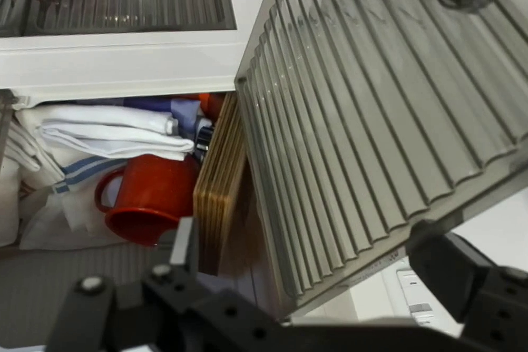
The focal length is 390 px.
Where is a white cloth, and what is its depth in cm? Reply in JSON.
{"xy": [110, 142], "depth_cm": 33.9}
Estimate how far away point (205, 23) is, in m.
0.369
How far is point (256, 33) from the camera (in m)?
0.290
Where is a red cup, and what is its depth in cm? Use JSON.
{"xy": [155, 198], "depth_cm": 34.7}
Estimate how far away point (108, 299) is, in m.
0.102
